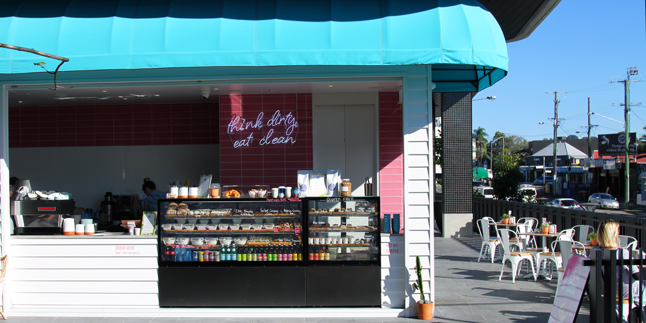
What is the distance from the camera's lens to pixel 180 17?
5.28m

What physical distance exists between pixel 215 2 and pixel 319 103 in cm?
274

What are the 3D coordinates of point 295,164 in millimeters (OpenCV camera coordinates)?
(-494, 47, 7562)

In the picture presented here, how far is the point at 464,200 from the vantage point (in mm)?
12836

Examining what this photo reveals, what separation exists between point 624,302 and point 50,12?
291 inches

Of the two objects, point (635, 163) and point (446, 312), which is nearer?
point (446, 312)

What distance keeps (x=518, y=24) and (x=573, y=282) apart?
564 centimetres

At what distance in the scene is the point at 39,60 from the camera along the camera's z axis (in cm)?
529

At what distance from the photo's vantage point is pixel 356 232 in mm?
5852

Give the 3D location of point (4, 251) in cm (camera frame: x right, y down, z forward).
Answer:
(-432, 122, 580)

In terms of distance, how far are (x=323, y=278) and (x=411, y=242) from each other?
4.13 ft

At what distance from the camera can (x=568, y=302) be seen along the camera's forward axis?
150 inches

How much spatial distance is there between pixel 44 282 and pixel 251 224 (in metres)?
2.93

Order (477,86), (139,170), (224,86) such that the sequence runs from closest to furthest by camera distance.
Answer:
(224,86), (477,86), (139,170)

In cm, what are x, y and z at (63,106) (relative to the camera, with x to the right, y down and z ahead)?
(-528, -113, 869)

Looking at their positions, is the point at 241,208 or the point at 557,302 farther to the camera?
the point at 241,208

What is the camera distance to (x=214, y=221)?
19.5ft

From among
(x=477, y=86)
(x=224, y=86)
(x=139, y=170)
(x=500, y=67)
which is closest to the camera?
(x=500, y=67)

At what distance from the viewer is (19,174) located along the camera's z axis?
29.2 feet

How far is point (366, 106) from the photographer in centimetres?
789

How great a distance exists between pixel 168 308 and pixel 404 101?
4.23 metres

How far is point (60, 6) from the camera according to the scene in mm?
5520

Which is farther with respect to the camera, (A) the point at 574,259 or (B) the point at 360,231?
(B) the point at 360,231
